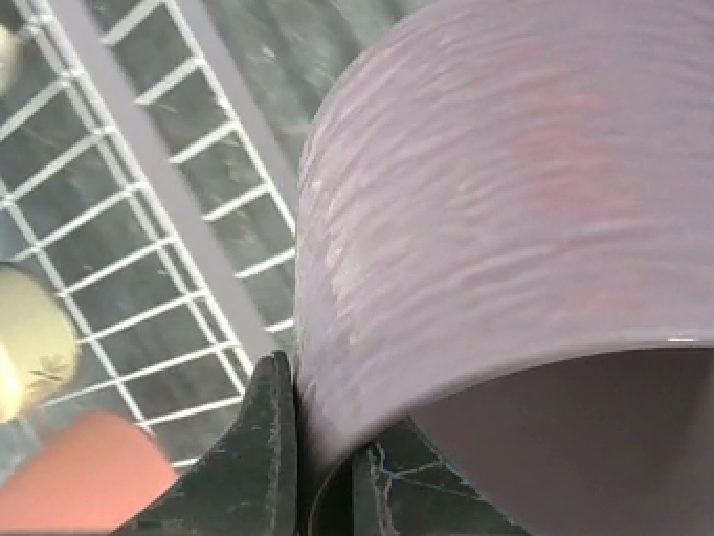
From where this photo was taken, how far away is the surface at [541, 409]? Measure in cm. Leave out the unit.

17.1

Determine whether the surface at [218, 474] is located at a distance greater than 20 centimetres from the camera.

no

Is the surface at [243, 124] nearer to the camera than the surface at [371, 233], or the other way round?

surface at [371, 233]

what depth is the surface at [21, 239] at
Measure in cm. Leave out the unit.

41.6

